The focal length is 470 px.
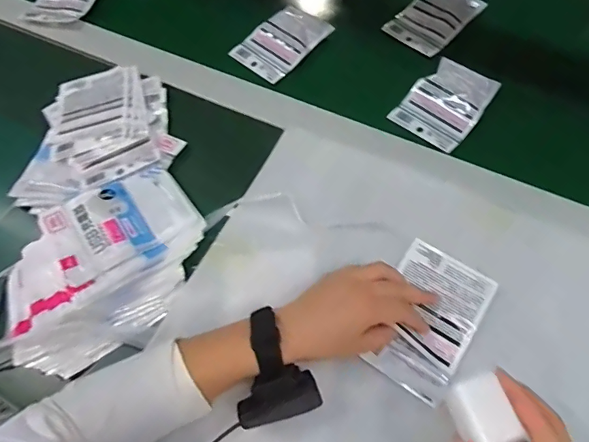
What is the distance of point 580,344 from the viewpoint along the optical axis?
43.6cm

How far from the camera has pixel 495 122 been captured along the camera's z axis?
0.57 m

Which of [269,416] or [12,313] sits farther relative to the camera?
[12,313]

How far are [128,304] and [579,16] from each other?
77.1 centimetres

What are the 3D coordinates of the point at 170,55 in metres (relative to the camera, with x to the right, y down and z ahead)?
(-0.209, -0.284, 0.806)

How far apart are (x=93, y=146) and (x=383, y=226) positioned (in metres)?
0.37

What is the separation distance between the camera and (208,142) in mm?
720

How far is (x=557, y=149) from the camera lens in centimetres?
75.9

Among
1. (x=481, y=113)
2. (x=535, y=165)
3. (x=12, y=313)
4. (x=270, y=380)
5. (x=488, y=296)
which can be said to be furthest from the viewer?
(x=535, y=165)

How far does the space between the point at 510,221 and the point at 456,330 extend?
13.0cm

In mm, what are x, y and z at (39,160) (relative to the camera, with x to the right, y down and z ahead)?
(-313, -78, 611)

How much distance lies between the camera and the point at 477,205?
0.50 meters

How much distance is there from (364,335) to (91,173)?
0.38 m

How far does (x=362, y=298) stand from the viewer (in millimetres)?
431

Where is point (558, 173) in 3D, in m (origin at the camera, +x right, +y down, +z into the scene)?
(0.457, -0.082, 0.764)

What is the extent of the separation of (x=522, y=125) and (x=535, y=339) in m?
0.28

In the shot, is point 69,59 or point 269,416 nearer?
point 269,416

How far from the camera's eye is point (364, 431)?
0.45 metres

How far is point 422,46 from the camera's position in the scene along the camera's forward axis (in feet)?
2.09

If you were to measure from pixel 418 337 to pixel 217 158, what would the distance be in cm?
42.3

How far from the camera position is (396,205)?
0.52 meters

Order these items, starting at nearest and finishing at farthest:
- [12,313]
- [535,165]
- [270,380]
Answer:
1. [270,380]
2. [12,313]
3. [535,165]
